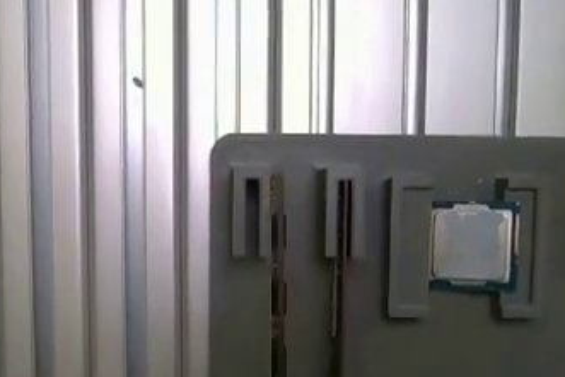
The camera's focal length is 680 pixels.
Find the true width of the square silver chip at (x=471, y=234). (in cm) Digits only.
3.1
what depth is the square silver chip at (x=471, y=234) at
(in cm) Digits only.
27.0
